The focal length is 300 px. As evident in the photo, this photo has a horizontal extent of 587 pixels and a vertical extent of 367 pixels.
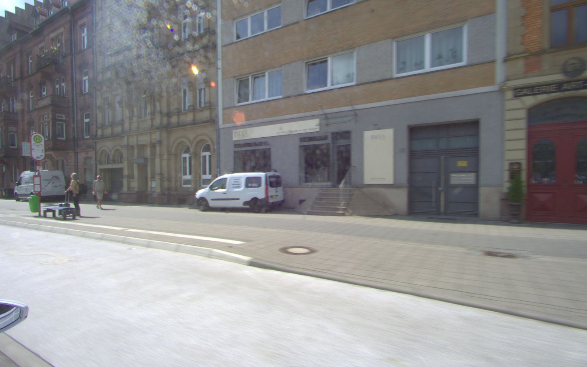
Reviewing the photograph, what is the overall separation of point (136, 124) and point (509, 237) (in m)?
22.1

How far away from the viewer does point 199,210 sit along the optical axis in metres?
14.8

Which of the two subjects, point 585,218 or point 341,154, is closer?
point 585,218

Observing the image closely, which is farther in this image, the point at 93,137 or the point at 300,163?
the point at 93,137

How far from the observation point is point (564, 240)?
720 cm

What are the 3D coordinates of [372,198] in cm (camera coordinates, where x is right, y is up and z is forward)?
(334, -40, 1279)

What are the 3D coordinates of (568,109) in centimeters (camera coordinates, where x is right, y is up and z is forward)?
(890, 249, 974)

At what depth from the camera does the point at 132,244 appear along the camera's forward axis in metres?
7.15

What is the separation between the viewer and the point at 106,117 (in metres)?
24.1

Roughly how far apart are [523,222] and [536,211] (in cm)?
64

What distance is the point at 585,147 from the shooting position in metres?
9.51

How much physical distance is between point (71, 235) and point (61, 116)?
890 inches

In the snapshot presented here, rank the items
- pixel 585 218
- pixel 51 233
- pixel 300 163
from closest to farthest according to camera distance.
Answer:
pixel 51 233 < pixel 585 218 < pixel 300 163

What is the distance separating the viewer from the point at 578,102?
960 centimetres

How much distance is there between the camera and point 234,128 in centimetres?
1694

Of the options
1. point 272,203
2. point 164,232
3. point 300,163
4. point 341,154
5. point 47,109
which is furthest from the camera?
point 47,109

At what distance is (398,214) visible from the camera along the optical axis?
12363mm

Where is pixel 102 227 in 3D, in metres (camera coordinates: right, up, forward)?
(-5.72, -1.10, 8.98)

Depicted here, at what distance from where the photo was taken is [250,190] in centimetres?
1359

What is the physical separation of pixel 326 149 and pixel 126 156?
1429 cm

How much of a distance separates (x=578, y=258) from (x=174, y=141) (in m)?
19.5

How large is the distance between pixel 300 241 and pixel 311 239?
14.7 inches

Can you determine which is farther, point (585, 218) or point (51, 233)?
point (585, 218)
